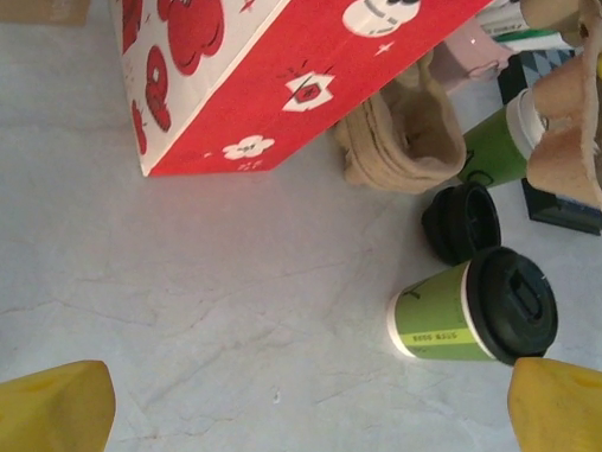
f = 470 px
> Under the convention that brightness falls off with distance from the lens in a depth image, which object shows up more dimly, the black-lidded green paper cup at (x=473, y=311) or the lidless green-and-cream paper cup at (x=488, y=153)?
The lidless green-and-cream paper cup.
> Mirror this picture across its horizontal midline: is the black-lidded green paper cup at (x=473, y=311) now right or left of centre?
Right.
> If the arm drove the camera straight at either of the lidless green-and-cream paper cup at (x=488, y=153) or the black-lidded green paper cup at (x=473, y=311) at the same speed, which would leave more time to stop before impact?
The lidless green-and-cream paper cup.
